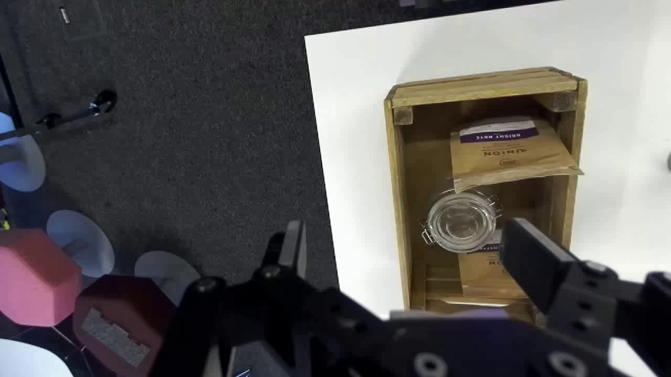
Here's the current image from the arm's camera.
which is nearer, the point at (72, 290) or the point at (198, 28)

the point at (198, 28)

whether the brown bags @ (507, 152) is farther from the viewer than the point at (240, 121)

no

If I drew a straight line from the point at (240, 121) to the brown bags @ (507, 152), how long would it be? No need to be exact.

~124 cm

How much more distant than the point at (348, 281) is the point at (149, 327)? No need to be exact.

~84 cm

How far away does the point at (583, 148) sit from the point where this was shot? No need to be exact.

~54 cm

